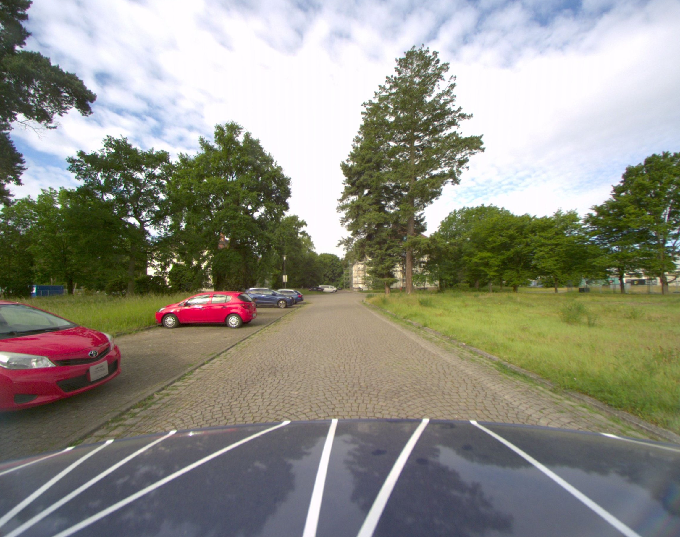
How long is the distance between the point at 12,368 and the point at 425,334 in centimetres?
953

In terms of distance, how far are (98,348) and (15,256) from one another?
53.7m

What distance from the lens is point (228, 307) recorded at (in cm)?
1052

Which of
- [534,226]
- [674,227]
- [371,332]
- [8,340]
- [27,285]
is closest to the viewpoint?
[8,340]

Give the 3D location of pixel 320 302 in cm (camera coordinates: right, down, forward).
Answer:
(-213, 369, 2862)

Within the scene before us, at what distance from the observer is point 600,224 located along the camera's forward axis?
1029 inches

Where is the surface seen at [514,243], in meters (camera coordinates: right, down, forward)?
(22.17, -3.09, 34.94)

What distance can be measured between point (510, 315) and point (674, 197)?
1955cm

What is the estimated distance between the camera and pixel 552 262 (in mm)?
29719

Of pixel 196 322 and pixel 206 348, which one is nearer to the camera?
pixel 206 348

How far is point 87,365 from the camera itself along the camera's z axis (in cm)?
371

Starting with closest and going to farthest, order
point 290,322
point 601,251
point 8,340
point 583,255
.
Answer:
point 8,340, point 290,322, point 601,251, point 583,255

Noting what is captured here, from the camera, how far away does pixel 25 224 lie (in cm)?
3745

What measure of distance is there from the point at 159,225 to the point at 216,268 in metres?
8.48

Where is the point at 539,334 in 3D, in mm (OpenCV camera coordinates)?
(6013, 2015, 8135)

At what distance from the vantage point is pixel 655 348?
6.30 metres

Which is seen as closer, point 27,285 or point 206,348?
point 206,348

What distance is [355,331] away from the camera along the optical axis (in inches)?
387

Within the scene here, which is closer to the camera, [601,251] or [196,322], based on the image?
[196,322]

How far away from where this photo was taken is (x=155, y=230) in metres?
35.2

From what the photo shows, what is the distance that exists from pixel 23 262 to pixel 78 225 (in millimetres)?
25677

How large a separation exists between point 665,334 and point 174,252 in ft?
110

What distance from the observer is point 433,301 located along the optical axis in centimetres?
1994
